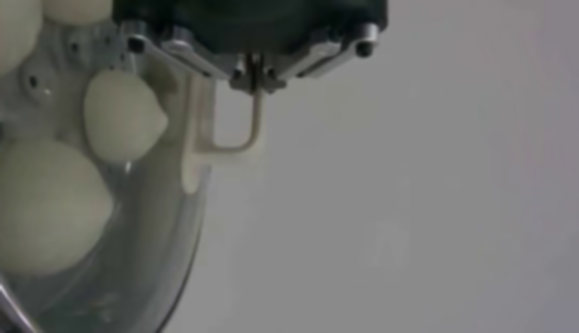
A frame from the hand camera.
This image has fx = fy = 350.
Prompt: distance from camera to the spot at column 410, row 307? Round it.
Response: 19 in

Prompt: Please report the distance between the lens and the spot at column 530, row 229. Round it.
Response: 19 in

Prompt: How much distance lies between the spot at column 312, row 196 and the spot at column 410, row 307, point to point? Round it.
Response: 8 in

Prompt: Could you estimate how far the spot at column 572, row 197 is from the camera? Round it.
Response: 20 in

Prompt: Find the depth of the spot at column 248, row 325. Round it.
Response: 18 in

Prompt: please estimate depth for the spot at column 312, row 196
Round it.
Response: 20 in

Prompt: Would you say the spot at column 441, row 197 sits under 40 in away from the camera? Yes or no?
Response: yes

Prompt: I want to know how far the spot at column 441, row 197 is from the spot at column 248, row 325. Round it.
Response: 13 in

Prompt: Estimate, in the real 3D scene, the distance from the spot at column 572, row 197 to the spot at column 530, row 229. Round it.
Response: 3 in

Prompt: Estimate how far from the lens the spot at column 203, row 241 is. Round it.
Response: 19 in

